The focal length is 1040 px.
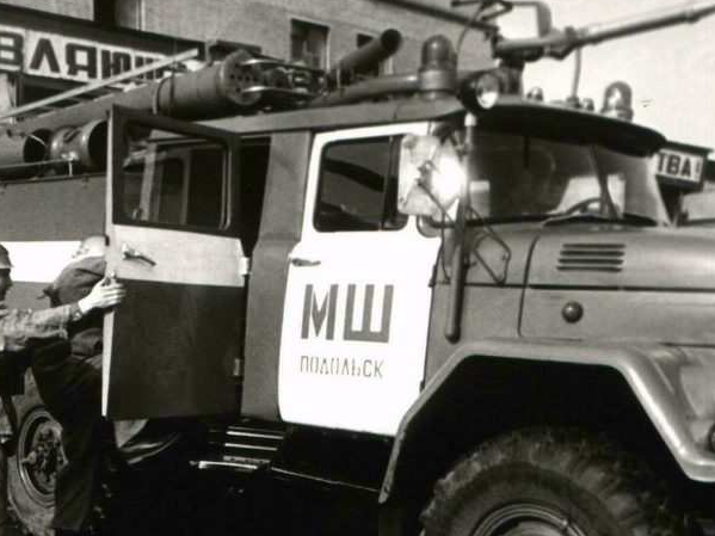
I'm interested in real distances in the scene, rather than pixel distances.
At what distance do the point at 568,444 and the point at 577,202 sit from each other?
1254 millimetres

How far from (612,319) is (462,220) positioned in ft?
2.42

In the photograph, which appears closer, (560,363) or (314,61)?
(560,363)

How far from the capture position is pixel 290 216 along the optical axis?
5.07 m

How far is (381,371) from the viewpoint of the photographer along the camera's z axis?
14.9 feet

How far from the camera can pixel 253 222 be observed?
5.65 metres

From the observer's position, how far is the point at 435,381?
404 centimetres

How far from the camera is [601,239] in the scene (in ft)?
13.5

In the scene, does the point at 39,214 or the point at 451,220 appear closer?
the point at 451,220

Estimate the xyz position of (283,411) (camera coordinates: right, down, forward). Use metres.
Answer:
(-0.35, 0.68, 4.92)

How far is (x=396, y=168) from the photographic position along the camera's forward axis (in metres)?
4.71

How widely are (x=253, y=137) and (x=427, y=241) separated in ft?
4.20

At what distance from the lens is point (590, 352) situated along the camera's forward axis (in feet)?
12.2

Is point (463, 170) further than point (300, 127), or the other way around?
point (300, 127)

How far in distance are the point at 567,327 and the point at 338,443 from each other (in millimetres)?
1359

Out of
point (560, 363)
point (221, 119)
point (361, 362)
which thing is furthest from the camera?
point (221, 119)

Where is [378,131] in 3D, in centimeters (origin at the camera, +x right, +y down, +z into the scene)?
(10, -62, 480)

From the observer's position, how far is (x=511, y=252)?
426cm

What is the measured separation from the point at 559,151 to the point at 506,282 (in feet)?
2.66

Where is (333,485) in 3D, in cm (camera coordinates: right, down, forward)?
(-11, 101, 479)

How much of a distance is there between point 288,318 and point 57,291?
125 centimetres

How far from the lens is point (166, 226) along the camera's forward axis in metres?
4.94

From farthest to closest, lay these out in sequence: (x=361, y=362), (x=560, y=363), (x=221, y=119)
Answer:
(x=221, y=119) → (x=361, y=362) → (x=560, y=363)
